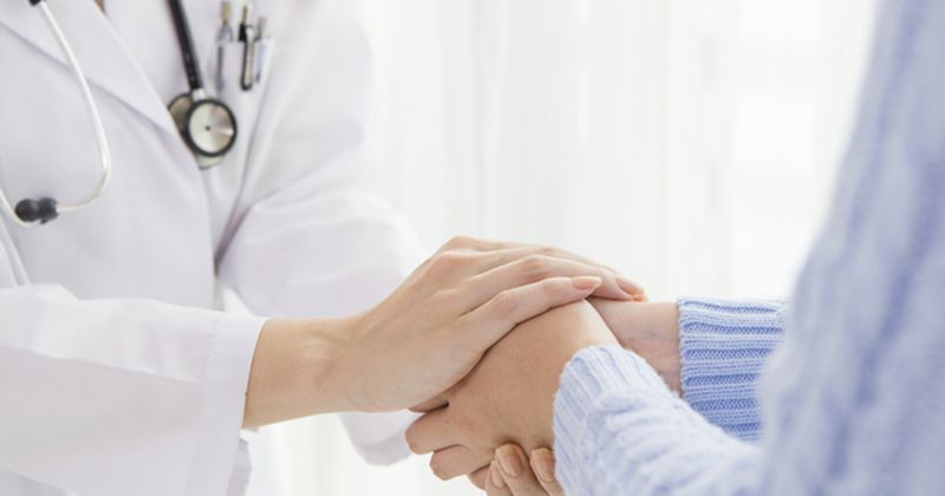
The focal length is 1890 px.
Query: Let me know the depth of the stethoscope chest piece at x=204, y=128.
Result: The camera's distance to the stethoscope chest piece at x=204, y=128 comes out to 121.8 cm.
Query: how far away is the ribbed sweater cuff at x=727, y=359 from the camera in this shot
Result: The estimated depth of the ribbed sweater cuff at x=727, y=359 from the camera is 109.5 cm.
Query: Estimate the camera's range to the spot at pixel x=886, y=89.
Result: The photo places the spot at pixel x=886, y=89 at a depth of 70.8 cm.
